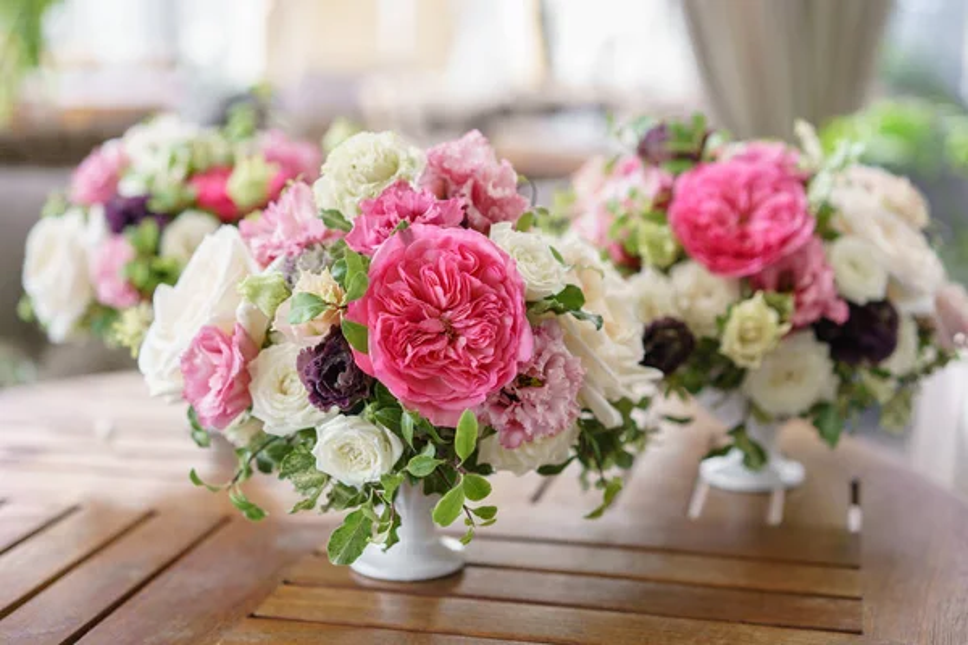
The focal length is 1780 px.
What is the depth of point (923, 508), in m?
1.381
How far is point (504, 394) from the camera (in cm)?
108.2
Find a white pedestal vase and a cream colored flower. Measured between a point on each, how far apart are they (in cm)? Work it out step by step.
White pedestal vase: at (413, 545), depth ≈ 119.9 cm
Cream colored flower: at (792, 378), depth ≈ 132.1 cm
Gap across the image ≈ 29.7 cm
Depth gap = 132.1 - 119.9 = 12.2 cm
Straight-line distance = √(gap across the image² + depth gap²) = √(29.7² + 12.2²) = 32.1 cm
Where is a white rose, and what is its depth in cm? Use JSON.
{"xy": [199, 308], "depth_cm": 115.5}
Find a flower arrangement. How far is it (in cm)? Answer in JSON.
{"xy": [400, 341], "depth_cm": 103.8}
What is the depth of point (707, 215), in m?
1.302
